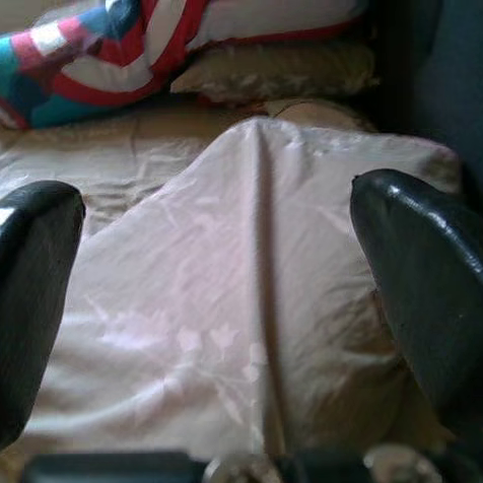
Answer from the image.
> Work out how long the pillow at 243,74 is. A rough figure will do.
40 centimeters.
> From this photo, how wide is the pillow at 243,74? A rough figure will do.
10 centimeters.
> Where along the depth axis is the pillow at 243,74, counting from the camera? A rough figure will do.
82 centimeters.
